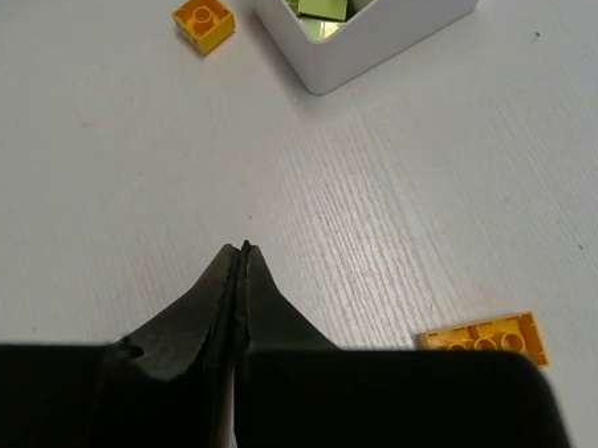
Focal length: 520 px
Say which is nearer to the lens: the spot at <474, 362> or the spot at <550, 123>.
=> the spot at <474, 362>
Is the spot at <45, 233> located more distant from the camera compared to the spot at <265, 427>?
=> yes
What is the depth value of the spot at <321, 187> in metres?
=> 0.352 m
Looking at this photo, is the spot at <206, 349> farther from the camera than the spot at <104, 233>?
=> no
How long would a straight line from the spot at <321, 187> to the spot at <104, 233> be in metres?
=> 0.151 m
